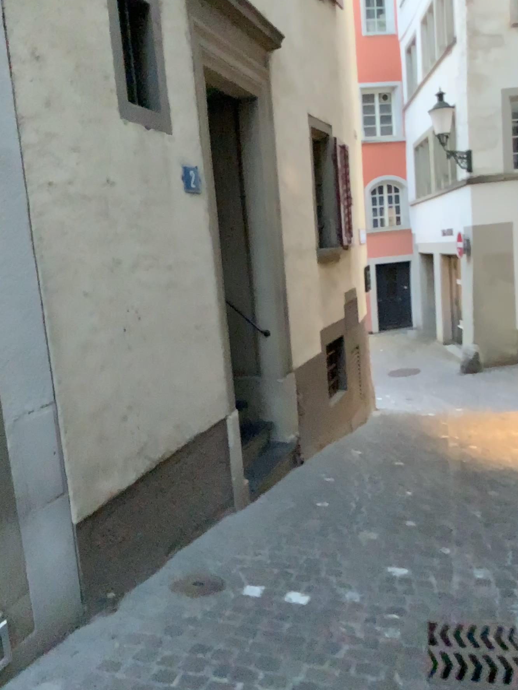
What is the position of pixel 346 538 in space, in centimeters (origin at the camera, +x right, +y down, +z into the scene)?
(53, 117, 378)

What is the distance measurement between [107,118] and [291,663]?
2.57m

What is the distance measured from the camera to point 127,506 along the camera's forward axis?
10.1 ft

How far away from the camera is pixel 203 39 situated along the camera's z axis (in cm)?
406

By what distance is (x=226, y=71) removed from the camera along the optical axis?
4.46 meters

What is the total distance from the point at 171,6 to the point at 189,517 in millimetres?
3047

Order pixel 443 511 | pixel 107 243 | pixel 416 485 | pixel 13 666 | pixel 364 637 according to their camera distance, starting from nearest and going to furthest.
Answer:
pixel 13 666 → pixel 364 637 → pixel 107 243 → pixel 443 511 → pixel 416 485

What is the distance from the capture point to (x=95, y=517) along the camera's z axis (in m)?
2.82

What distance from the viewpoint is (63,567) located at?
8.51 ft

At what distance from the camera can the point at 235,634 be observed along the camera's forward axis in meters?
2.66

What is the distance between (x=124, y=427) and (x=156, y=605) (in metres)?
0.84

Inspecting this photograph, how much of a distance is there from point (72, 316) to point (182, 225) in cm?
118

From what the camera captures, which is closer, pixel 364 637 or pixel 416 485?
pixel 364 637

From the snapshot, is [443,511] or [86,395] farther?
[443,511]

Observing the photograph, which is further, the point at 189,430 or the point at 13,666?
the point at 189,430

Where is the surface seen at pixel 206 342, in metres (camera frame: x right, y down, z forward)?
(-0.33, -0.02, 3.86)

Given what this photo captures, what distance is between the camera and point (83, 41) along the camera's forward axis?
9.29 ft

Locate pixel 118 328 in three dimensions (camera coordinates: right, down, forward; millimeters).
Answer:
(-680, -83, 3007)

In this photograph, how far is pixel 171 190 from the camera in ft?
11.6

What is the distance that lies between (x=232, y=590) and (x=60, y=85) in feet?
8.14

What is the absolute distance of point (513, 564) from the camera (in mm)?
3354

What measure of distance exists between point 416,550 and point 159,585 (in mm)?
1473

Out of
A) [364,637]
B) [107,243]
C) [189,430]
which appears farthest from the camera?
[189,430]
